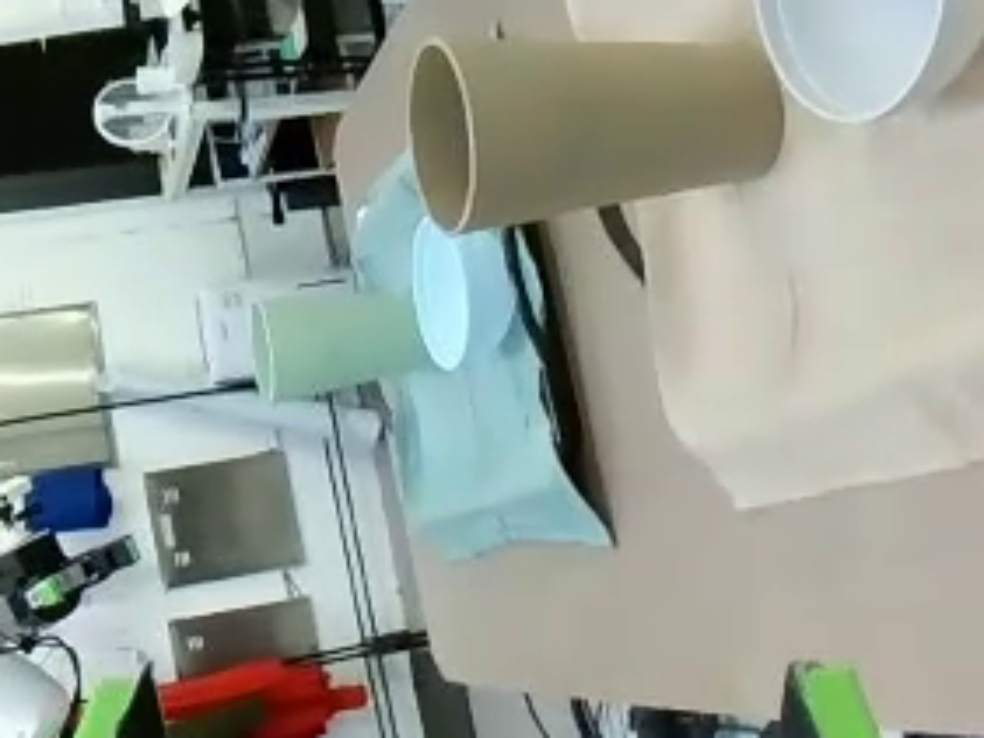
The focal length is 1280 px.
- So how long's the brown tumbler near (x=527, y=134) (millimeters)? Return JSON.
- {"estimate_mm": 173}
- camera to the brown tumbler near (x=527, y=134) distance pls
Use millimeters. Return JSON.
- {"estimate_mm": 520}
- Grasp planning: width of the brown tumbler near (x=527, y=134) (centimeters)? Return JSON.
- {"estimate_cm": 7.0}
